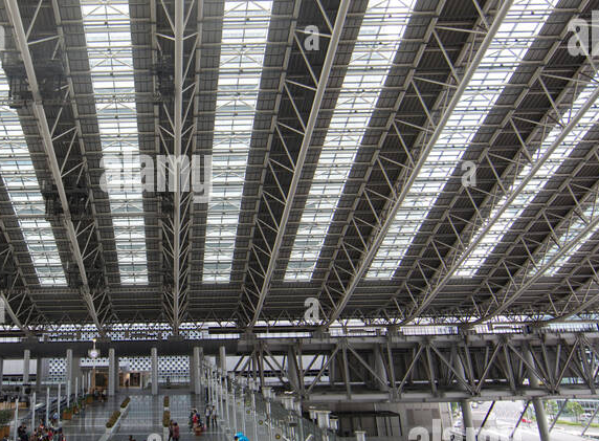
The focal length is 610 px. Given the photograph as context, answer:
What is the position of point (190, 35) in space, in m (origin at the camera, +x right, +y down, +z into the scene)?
(-4.25, -7.04, 22.80)

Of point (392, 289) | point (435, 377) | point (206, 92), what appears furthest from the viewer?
point (435, 377)

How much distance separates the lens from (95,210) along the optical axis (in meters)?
34.5

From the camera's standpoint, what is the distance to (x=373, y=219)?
37766 millimetres

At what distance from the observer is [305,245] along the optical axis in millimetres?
41082

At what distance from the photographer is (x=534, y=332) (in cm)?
5652

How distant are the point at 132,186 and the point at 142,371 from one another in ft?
131

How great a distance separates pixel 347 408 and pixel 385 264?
62.1 feet

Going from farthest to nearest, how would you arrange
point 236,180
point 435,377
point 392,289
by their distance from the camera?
point 435,377 → point 392,289 → point 236,180

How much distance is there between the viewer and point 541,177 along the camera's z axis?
36.2m

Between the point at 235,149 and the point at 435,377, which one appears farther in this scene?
the point at 435,377

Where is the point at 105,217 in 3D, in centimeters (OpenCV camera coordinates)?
(-1207, -19, 3594)

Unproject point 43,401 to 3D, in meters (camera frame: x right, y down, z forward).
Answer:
(-23.31, 16.62, 51.61)

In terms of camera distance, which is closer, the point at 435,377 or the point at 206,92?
the point at 206,92

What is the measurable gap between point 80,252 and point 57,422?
1073cm

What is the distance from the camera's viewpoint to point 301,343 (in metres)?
52.9

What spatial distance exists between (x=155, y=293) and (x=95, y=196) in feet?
56.3

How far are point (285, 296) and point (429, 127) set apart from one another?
915 inches

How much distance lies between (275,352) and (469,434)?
20.4 meters

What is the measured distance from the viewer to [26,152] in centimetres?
2925

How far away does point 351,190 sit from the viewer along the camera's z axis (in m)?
35.5

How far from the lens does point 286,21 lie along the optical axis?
23.9m

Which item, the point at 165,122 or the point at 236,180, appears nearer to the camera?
the point at 165,122
